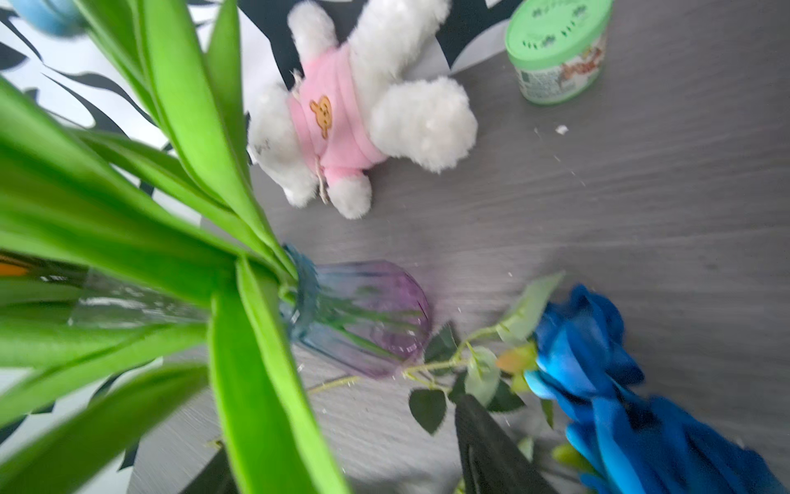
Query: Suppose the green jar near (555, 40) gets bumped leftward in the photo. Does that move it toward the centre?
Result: Yes.
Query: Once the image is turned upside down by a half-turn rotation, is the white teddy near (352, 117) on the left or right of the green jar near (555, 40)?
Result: Right.
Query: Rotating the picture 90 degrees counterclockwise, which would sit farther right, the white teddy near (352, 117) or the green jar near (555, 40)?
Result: The white teddy.
